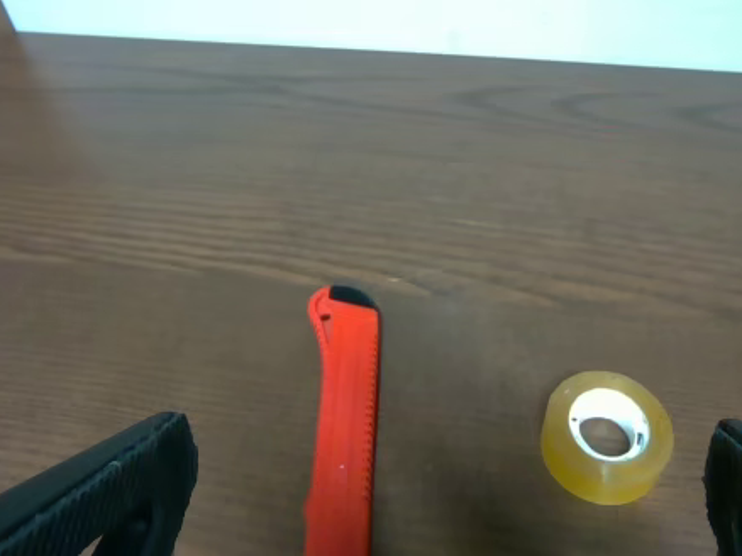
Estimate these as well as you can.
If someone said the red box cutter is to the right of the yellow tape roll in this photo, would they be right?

no

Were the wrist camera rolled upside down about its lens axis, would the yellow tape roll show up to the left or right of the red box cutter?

left

